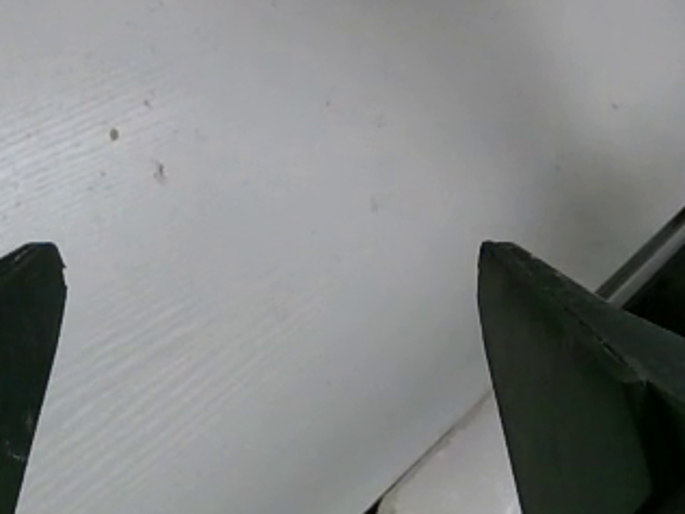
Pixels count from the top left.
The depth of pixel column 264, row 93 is 17.0in.
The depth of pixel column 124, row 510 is 13.4in.
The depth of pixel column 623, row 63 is 24.0in.
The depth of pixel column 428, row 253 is 18.2in.
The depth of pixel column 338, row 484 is 15.6in.
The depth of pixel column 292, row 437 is 15.3in.
